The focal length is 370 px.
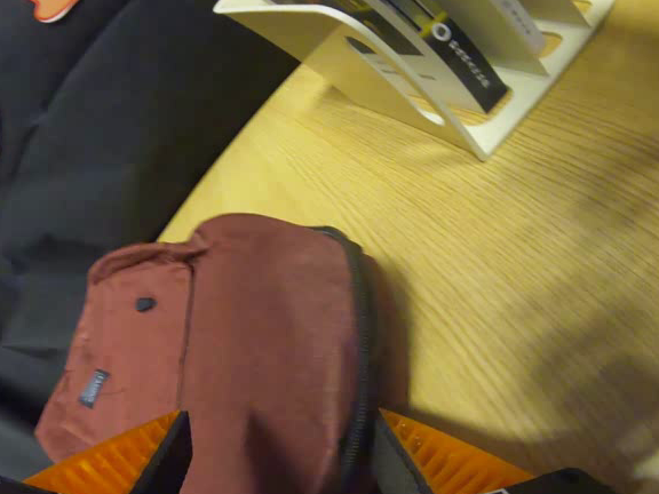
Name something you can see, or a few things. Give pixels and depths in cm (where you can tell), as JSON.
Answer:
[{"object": "schoolbag", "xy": [244, 366], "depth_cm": 18.9}, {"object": "bookshelf", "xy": [509, 100], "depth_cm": 21.6}, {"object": "tabletop", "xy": [601, 242]}]

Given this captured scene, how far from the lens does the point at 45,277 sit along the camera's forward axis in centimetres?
63.6

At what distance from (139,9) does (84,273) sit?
62.2 centimetres

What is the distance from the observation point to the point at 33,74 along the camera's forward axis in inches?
15.10

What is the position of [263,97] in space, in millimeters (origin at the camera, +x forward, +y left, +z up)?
(618, 110, 315)

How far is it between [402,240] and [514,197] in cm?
8.1

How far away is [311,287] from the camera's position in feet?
0.629

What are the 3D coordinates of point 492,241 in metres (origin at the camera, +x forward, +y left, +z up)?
(0.194, -0.093, 0.005)

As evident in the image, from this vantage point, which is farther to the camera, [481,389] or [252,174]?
[252,174]

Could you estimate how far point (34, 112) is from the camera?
43.0 cm

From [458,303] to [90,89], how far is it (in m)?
0.614

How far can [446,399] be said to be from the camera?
0.165 meters

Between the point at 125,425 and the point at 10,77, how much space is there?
621 mm

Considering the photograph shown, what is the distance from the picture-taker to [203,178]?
0.673 m

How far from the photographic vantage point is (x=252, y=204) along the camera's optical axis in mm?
427

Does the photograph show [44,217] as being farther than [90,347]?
Yes

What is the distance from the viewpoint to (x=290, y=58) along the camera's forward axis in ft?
1.923
